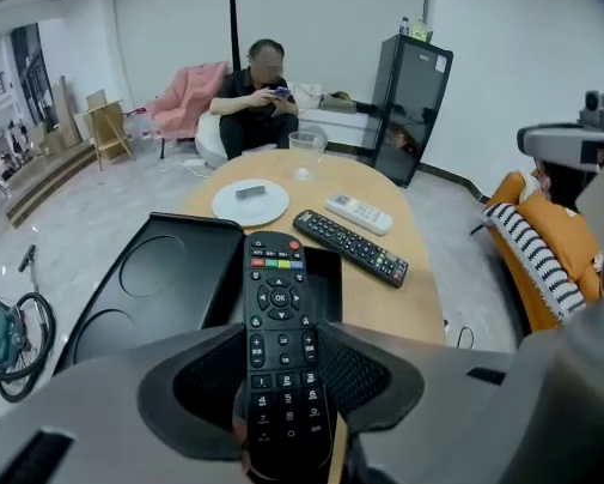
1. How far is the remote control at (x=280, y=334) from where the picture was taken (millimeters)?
Approximately 94 mm
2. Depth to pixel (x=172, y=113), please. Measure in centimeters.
Approximately 113.1 cm
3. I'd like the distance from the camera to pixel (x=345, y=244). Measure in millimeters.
Approximately 273 mm
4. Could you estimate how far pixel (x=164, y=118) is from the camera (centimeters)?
Approximately 112.0 cm
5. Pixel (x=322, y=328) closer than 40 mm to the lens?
No
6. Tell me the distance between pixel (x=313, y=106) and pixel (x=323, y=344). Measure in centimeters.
Approximately 190.6 cm
